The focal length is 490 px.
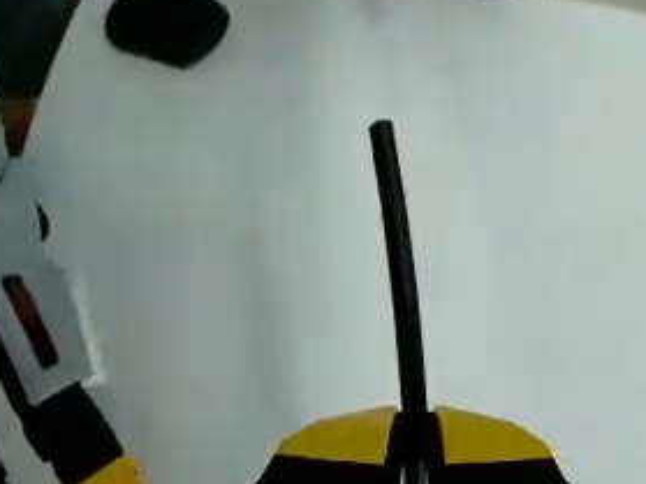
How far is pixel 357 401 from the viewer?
229 mm

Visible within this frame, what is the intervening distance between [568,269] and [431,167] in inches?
4.08

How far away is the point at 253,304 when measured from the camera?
0.808ft

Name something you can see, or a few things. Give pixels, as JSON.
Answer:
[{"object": "cable", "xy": [401, 269]}]

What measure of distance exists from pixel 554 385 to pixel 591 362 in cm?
2.8

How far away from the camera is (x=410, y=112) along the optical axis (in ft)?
0.997

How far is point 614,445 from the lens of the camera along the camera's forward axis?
0.219 m

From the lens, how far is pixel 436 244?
267 mm

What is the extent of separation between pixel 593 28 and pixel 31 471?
530 millimetres

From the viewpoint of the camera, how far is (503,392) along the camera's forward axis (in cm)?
23.3

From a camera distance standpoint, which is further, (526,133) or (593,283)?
(526,133)

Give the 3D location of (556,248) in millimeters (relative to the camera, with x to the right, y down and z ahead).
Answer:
(138, 7, 269)

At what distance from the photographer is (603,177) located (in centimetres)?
29.4

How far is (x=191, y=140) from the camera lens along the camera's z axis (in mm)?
284

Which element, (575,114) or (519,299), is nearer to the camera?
(519,299)

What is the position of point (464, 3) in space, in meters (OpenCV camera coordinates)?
(0.114, -0.197, 0.358)

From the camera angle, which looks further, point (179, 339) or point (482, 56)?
point (482, 56)

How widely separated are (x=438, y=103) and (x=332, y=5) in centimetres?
11.8
